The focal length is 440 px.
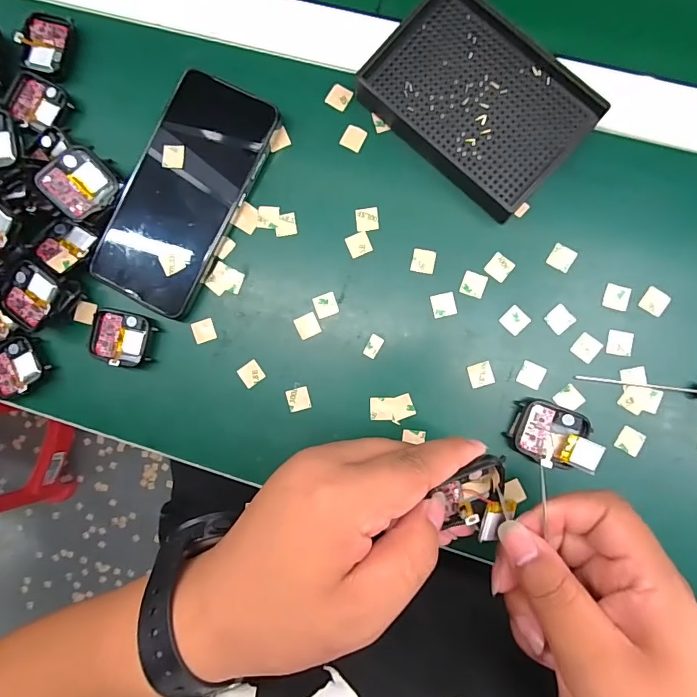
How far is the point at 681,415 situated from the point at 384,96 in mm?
286

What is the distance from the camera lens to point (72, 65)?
327 millimetres

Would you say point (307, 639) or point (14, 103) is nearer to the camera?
point (307, 639)

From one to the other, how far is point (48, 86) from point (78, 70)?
0.025m

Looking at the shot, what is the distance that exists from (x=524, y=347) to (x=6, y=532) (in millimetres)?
1311

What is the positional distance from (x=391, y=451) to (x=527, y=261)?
17.5cm

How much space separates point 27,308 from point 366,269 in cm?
23.6

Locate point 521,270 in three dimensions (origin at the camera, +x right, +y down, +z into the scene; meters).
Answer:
(0.117, -0.053, 0.297)

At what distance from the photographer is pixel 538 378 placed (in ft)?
0.967

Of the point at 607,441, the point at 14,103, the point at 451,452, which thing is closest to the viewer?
the point at 451,452

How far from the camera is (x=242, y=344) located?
0.315 m

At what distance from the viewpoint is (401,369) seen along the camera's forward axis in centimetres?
30.4

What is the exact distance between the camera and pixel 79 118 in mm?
330

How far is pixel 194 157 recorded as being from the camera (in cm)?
30.9

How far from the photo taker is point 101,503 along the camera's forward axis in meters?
1.063

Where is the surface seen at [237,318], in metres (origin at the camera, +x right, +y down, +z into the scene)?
(-0.080, -0.022, 0.316)

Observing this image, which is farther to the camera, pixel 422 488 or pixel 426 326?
pixel 426 326

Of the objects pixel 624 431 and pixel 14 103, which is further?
pixel 14 103

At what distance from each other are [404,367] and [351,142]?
16.2cm

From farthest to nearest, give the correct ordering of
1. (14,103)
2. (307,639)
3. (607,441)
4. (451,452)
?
1. (14,103)
2. (607,441)
3. (451,452)
4. (307,639)

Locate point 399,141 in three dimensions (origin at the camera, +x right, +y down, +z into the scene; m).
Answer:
(0.036, -0.145, 0.308)

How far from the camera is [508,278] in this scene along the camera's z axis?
0.298m

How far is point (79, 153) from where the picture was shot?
299mm
